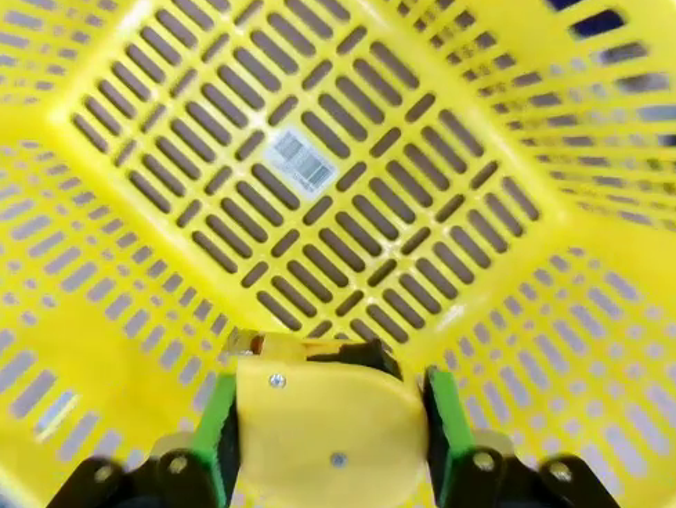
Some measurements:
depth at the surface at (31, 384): 6 inches
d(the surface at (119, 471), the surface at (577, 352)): 8 inches
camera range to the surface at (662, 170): 6 inches
